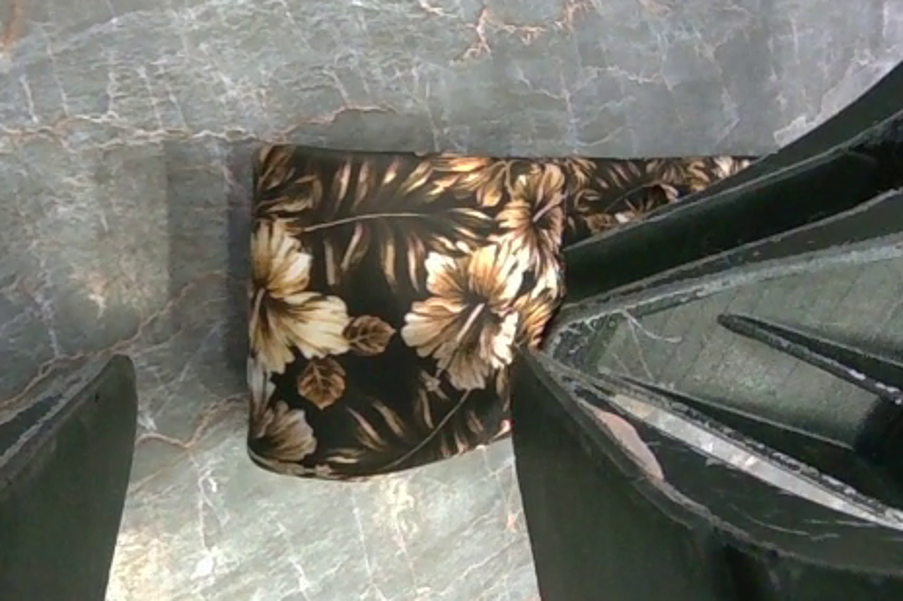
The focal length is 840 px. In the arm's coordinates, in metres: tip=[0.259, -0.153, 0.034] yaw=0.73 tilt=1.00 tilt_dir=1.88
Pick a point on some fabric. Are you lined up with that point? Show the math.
Fabric: at (405, 267)
Spot straight below the gripper: (319, 373)
Error right in the picture ~ 0.010 m
Error up in the picture ~ 0.018 m
Picture right, in the arm's axes = (cos(yaw), sin(yaw)) = (cos(0.73), sin(0.73)) = (0.745, 0.667)
Picture up, in the arm's axes = (-sin(yaw), cos(yaw)) = (-0.667, 0.745)
Move = error right * picture right + error up * picture up = 0.010 * (0.745, 0.667) + 0.018 * (-0.667, 0.745) = (-0.005, 0.020) m
Target = tip + move = (0.259, -0.153) + (-0.005, 0.020) = (0.254, -0.133) m
Distance to move = sqrt((-0.005)**2 + 0.020**2) = 0.021 m
Lined up (within 0.02 m)? 0.021 >= 0.02, so no
